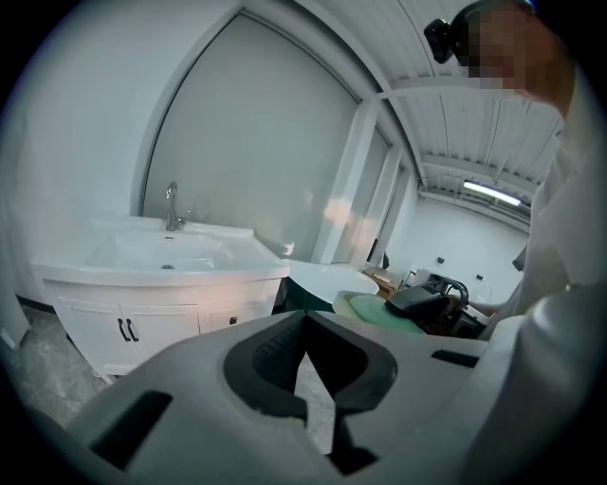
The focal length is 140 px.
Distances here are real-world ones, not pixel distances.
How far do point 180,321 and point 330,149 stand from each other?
1.70m

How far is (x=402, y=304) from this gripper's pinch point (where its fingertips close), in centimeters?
9.6

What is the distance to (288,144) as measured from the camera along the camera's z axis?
3.384ft

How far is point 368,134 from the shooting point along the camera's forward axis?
1.33m

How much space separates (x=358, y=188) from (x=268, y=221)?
1.30 m

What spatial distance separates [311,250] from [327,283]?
67.2 cm

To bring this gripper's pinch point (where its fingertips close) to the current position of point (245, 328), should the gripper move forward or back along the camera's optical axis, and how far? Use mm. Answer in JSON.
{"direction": "back", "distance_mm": 36}

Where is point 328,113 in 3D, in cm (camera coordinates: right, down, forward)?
(23.5, -127.1, 112.2)

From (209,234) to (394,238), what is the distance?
10.443 ft

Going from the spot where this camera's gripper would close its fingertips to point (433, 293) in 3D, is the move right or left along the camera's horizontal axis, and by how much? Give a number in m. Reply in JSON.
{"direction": "right", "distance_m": 0.147}

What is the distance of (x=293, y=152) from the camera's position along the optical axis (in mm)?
1083

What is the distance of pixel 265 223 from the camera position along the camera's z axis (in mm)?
1151

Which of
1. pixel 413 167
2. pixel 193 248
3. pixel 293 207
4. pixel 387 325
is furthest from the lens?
pixel 413 167

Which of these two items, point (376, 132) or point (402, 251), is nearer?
point (376, 132)

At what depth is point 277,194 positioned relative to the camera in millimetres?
1133

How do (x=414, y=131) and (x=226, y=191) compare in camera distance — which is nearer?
(x=226, y=191)

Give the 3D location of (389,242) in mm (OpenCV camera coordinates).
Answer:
(1714, 33, 2657)

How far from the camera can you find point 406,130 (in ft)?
4.96

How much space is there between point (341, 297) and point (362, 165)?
168.4 cm

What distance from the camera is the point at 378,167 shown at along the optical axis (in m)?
1.92

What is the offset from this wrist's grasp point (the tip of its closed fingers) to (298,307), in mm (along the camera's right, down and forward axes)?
(-53, 398, 812)

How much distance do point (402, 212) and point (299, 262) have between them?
262.8 centimetres

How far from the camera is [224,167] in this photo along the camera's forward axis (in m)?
0.82

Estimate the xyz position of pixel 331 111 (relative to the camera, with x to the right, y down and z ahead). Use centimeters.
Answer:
(26.8, -131.3, 113.1)

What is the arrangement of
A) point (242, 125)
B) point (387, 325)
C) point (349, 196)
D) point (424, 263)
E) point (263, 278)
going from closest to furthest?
1. point (387, 325)
2. point (263, 278)
3. point (242, 125)
4. point (349, 196)
5. point (424, 263)

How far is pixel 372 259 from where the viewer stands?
2812mm
